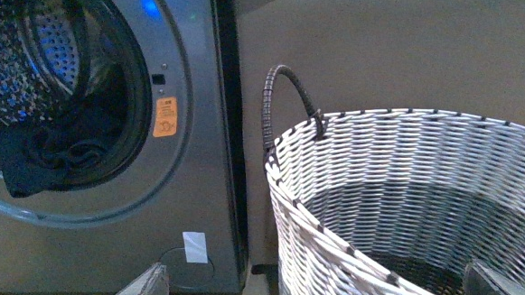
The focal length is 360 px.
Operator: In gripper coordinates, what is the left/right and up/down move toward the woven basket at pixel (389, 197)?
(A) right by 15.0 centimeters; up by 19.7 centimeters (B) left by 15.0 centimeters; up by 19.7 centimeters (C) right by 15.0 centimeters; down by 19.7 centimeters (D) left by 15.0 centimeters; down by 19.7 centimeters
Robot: C
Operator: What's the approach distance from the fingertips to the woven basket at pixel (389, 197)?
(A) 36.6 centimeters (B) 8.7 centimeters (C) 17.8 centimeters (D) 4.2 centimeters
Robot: A
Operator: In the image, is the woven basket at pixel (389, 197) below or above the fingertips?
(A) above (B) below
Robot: A
